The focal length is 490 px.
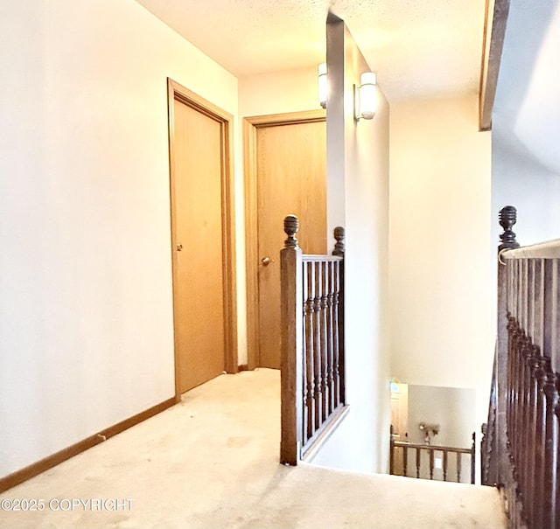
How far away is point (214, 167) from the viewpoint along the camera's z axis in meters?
3.65

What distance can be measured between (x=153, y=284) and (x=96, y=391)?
2.26 feet

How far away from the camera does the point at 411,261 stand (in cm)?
458

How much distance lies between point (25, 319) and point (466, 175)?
3.77 metres

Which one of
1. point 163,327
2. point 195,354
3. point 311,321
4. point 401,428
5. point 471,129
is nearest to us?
point 311,321

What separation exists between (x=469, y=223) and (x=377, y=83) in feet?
4.92

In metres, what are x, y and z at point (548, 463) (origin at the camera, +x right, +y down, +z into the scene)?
(0.56, 0.41, 1.01)

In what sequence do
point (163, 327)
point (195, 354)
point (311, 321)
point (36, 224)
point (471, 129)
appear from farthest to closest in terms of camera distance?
point (471, 129), point (195, 354), point (163, 327), point (311, 321), point (36, 224)

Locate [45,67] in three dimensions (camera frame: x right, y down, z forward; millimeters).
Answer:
(-1012, -848, 2098)

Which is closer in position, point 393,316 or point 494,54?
point 494,54

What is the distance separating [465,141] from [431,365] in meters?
2.07

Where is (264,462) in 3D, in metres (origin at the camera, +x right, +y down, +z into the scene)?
(-0.07, 0.88, 2.16)

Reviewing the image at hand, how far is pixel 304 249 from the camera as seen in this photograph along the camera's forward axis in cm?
386

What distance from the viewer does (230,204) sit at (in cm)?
374

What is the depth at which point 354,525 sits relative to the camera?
1684 millimetres

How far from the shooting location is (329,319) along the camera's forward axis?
274cm

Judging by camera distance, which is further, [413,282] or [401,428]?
[401,428]

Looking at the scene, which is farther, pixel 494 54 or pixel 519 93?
pixel 519 93

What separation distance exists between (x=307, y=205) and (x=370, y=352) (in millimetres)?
1237

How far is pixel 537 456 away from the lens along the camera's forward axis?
115 cm

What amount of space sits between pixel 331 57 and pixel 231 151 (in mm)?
1177

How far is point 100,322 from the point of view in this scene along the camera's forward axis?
7.83 feet

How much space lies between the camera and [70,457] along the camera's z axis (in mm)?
2186
